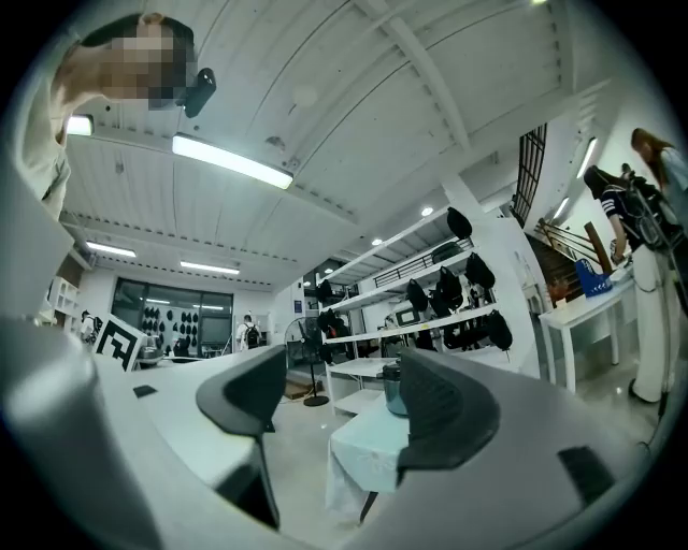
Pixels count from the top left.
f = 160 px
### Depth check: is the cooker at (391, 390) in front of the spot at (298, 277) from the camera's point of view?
Yep

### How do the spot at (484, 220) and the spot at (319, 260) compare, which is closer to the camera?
The spot at (484, 220)

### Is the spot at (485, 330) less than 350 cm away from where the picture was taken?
Yep

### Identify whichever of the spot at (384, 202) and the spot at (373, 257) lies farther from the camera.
The spot at (384, 202)

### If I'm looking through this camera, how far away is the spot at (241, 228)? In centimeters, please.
About 251 cm

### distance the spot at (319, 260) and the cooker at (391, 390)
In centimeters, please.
About 323 cm

